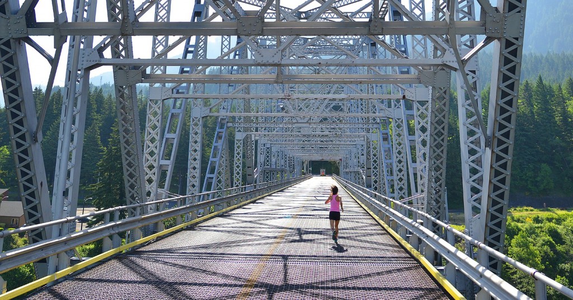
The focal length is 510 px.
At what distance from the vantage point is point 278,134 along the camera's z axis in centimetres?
4931

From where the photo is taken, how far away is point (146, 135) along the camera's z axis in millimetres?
21656

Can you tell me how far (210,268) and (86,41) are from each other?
7.70 m

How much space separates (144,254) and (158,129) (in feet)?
32.2

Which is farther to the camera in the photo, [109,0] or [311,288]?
[109,0]

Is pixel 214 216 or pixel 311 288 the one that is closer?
pixel 311 288

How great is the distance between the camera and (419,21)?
35.2ft

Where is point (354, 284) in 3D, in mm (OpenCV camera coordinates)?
(1186, 2348, 8844)

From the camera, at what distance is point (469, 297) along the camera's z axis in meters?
8.23

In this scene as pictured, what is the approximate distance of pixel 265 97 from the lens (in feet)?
82.6

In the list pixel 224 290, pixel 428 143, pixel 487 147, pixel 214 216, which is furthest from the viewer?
pixel 214 216

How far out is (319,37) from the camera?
24953 mm

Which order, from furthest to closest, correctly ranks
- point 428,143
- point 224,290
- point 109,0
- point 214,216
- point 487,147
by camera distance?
1. point 214,216
2. point 428,143
3. point 109,0
4. point 487,147
5. point 224,290

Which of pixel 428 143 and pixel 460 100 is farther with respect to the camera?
pixel 428 143

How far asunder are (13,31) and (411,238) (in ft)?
32.8

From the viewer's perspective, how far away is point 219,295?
7.88m

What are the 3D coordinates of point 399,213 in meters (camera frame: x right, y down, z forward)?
(3.32, 1.86, 14.85)

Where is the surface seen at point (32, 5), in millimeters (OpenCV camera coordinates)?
(-5312, -3028, 10609)

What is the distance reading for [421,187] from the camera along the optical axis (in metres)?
20.8

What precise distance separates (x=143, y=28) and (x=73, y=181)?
4.48 metres

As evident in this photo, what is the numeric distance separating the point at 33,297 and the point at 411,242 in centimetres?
840

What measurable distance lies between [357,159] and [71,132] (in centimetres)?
6176

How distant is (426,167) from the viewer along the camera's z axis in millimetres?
16500
